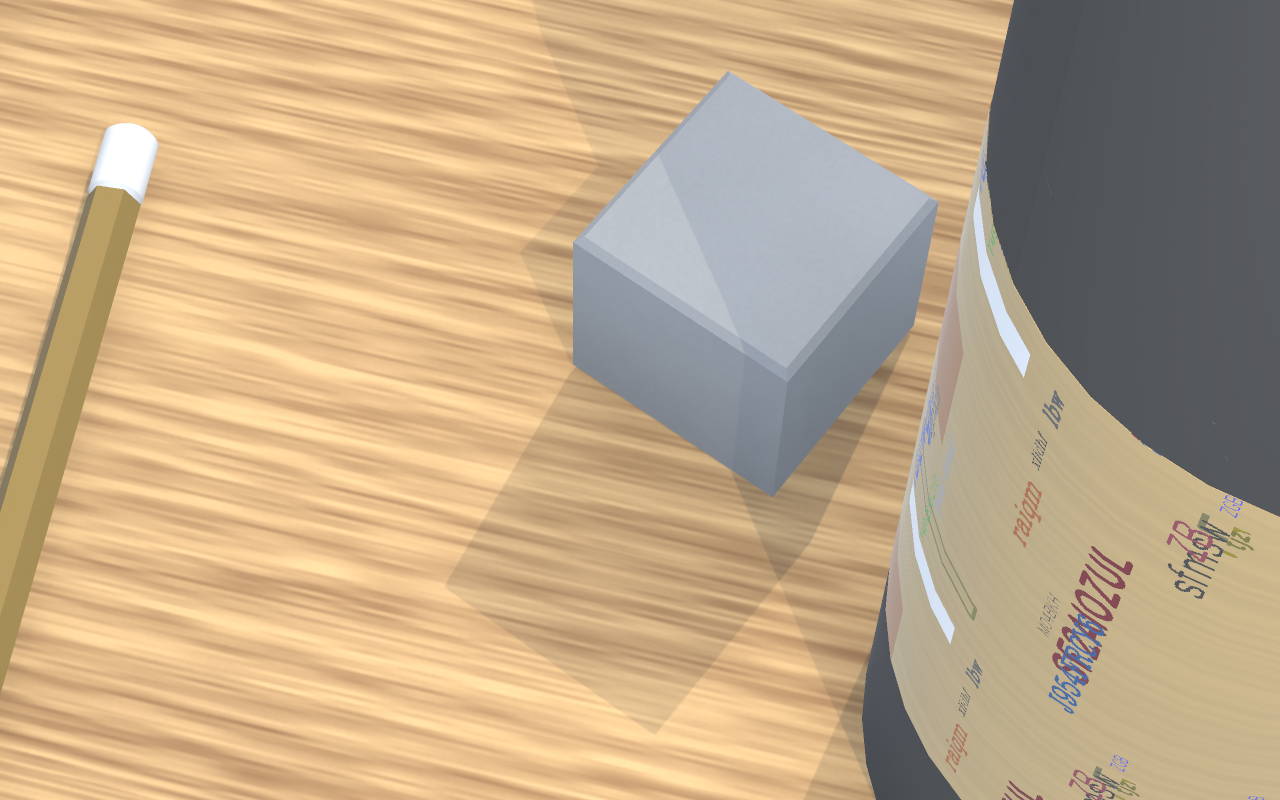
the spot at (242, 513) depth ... 0.470m.
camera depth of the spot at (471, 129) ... 0.507m.
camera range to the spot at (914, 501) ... 0.386m.
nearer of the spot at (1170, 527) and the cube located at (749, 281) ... The spot at (1170, 527).
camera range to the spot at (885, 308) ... 0.465m.
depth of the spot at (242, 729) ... 0.453m.
